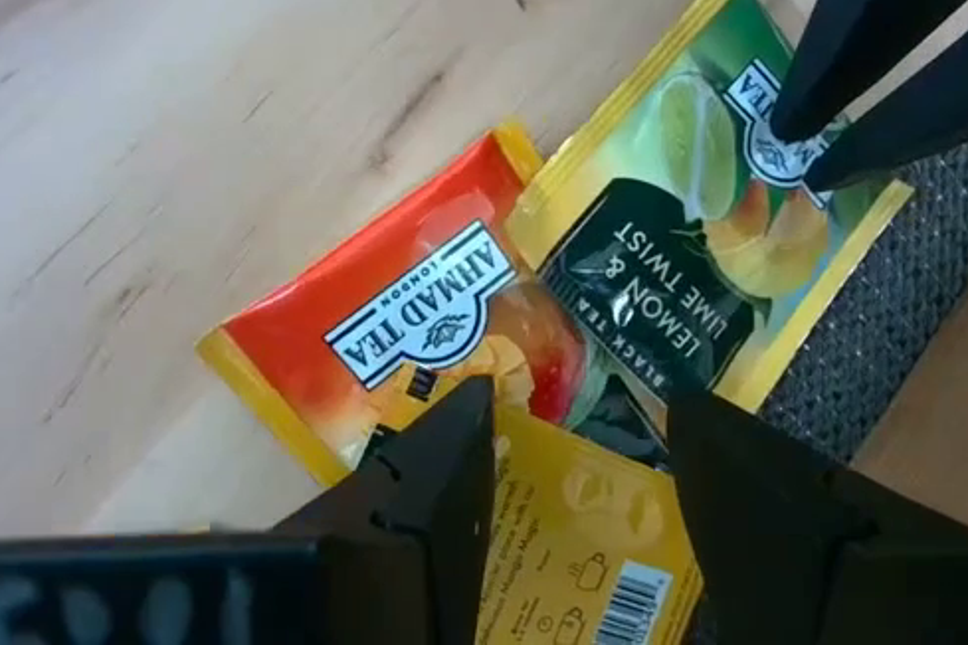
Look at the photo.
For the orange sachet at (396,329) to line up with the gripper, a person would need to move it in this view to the right.
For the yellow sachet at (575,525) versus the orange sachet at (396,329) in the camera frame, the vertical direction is down.
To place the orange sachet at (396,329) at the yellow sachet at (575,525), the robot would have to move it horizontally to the right in the image.
